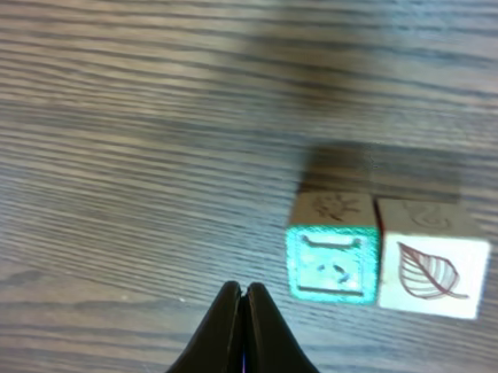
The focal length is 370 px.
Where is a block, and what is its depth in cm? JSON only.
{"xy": [435, 258], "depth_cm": 11.5}
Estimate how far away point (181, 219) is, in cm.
16.9
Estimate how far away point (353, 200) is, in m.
0.139
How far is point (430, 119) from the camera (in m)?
0.132
